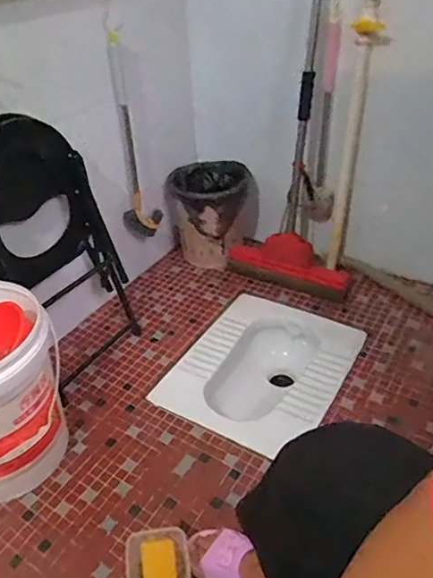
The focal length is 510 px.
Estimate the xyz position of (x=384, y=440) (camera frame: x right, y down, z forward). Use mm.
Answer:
(172, 158, 556)

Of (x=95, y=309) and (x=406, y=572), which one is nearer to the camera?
(x=406, y=572)

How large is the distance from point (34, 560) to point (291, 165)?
1.145 meters

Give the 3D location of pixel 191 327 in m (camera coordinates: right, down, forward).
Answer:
(-0.077, 0.107, 1.444)

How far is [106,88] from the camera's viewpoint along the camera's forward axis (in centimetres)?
124.3

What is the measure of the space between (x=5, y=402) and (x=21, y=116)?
0.598 metres

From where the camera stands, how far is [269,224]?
67.21 inches

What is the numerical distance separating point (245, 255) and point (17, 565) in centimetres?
100.8

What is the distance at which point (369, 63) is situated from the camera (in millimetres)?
1240

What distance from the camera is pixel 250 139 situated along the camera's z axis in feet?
4.979

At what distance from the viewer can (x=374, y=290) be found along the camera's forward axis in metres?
1.489

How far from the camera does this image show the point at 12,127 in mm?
1040

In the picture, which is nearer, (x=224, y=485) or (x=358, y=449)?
(x=358, y=449)

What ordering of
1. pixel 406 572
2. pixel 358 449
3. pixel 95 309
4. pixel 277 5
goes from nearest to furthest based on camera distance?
pixel 406 572 < pixel 358 449 < pixel 277 5 < pixel 95 309

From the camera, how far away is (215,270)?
1635 mm

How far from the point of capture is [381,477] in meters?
0.562

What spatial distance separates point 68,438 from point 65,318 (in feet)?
1.243

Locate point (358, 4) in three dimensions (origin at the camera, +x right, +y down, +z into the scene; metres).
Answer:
(0.312, -0.637, 1.175)

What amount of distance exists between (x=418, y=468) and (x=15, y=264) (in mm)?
893

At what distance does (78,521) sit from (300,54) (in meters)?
1.142

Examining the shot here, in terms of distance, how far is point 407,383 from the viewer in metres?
1.241

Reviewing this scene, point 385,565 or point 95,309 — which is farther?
point 95,309

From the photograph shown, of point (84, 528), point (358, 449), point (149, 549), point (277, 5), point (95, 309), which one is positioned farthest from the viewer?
point (95, 309)
